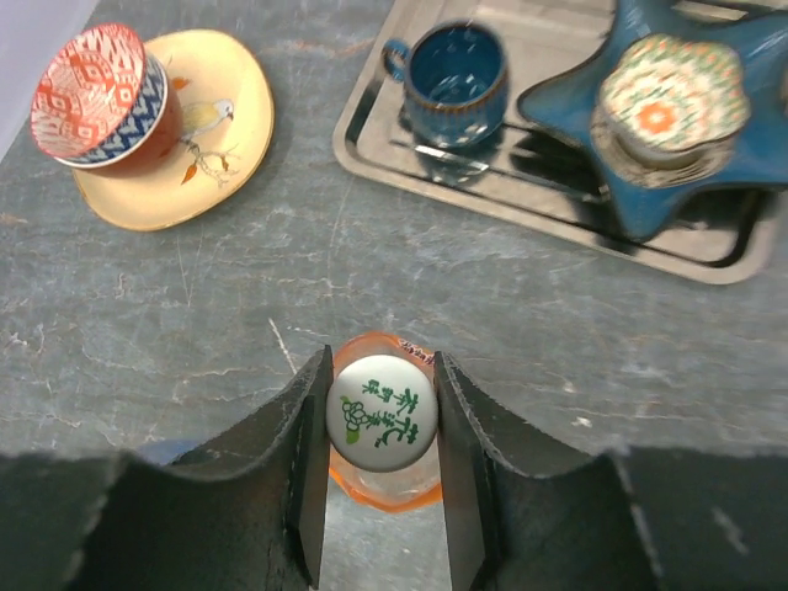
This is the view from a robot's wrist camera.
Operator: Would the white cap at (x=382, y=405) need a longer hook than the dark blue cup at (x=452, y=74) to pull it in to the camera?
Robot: no
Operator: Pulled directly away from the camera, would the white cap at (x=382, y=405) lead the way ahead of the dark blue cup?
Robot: no
